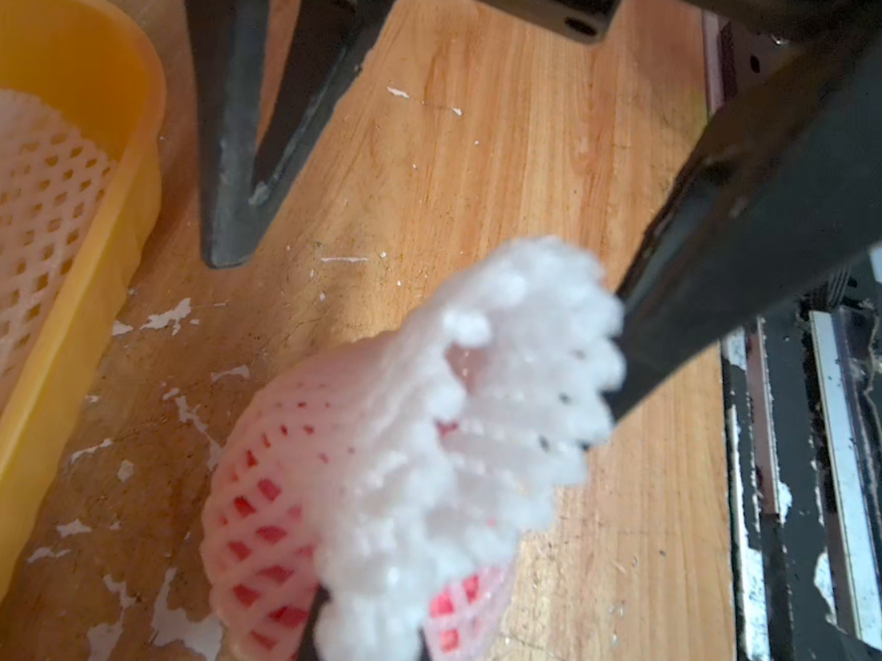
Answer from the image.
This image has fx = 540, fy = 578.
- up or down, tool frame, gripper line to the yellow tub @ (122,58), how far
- up: 6.9 centimeters
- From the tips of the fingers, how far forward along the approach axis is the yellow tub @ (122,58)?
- around 15.6 centimeters
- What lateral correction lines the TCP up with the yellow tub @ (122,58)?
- left: 9.2 centimeters
